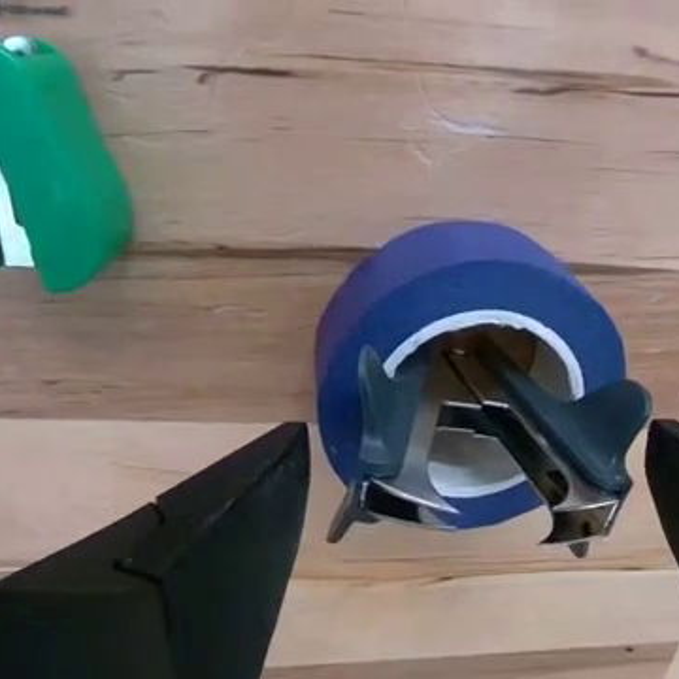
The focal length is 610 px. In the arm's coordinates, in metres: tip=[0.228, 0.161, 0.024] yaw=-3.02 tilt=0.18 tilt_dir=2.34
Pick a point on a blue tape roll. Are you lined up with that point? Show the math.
Blue tape roll: at (470, 359)
Going straight down, the gripper lands at: (491, 440)
Gap right in the picture ≈ -0.002 m
Gap up in the picture ≈ 0.009 m
Picture right, in the arm's axes = (cos(yaw), sin(yaw)) = (cos(-3.02), sin(-3.02)) = (-0.993, -0.121)
Picture up, in the arm's axes = (-sin(yaw), cos(yaw)) = (0.121, -0.993)
Move = gap right × picture right + gap up × picture up = -0.002 × (-0.993, -0.121) + 0.009 × (0.121, -0.993) = (0.003, -0.009) m
New position = tip + move = (0.228, 0.161) + (0.003, -0.009) = (0.231, 0.152) m
Distance to move = √(0.003² + (-0.009)²) = 0.009 m
Lined up (within 0.02 m)? 0.009 < 0.02, so yes
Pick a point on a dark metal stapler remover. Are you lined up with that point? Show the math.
Dark metal stapler remover: at (495, 438)
Going straight down, the gripper lands at: (491, 440)
Gap right in the picture ≈ 0.002 m
Gap up in the picture ≈ -0.002 m
Picture right, in the arm's axes = (cos(yaw), sin(yaw)) = (cos(-3.02), sin(-3.02)) = (-0.993, -0.121)
Picture up, in the arm's axes = (-sin(yaw), cos(yaw)) = (0.121, -0.993)
Move = gap right × picture right + gap up × picture up = 0.002 × (-0.993, -0.121) + (-0.002) × (0.121, -0.993) = (-0.002, 0.002) m
New position = tip + move = (0.228, 0.161) + (-0.002, 0.002) = (0.226, 0.163) m
Distance to move = √((-0.002)² + 0.002²) = 0.003 m
Lined up (within 0.02 m)? 0.003 < 0.02, so yes
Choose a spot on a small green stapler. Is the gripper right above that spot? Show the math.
Small green stapler: at (14, 159)
Going straight down, the gripper lands at: (491, 440)
Gap right in the picture ≈ -0.075 m
Gap up in the picture ≈ 0.047 m
Picture right, in the arm's axes = (cos(yaw), sin(yaw)) = (cos(-3.02), sin(-3.02)) = (-0.993, -0.121)
Picture up, in the arm's axes = (-sin(yaw), cos(yaw)) = (0.121, -0.993)
Move = gap right × picture right + gap up × picture up = -0.075 × (-0.993, -0.121) + 0.047 × (0.121, -0.993) = (0.080, -0.038) m
New position = tip + move = (0.228, 0.161) + (0.080, -0.038) = (0.308, 0.123) m
Distance to move = √(0.080² + (-0.038)²) = 0.089 m
Lined up (within 0.02 m)? 0.089 ≥ 0.02, so no
